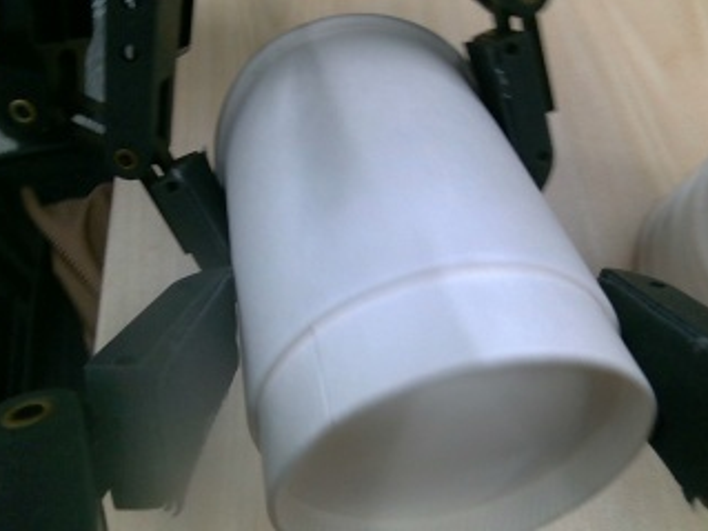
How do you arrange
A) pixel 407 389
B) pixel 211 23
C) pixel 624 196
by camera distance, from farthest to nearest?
1. pixel 211 23
2. pixel 624 196
3. pixel 407 389

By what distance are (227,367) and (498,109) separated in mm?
83

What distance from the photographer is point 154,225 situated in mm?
195

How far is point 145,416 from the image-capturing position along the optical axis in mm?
63

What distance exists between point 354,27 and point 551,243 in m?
0.06

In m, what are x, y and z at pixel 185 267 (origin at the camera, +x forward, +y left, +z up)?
(0.187, 0.065, -0.001)

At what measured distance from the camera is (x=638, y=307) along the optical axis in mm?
74

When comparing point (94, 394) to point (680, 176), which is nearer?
point (94, 394)

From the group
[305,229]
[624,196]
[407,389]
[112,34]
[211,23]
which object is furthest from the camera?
[211,23]

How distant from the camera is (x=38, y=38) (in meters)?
0.10

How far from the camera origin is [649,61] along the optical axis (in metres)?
0.20

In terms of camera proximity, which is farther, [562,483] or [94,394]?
[562,483]

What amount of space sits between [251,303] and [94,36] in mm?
74

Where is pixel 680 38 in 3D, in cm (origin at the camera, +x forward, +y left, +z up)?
(20.7, -14.5, 10.0)

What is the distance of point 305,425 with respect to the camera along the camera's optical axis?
0.197 feet

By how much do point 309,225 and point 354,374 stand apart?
2.7cm

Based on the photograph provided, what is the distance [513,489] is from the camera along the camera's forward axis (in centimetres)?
8.8

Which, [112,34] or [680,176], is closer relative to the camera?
[112,34]

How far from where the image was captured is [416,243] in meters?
0.07

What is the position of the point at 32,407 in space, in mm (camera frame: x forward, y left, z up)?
(62, 41, -18)

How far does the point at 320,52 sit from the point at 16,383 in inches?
9.11

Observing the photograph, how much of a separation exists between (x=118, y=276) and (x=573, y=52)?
21.3 cm

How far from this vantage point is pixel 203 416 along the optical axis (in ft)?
0.25
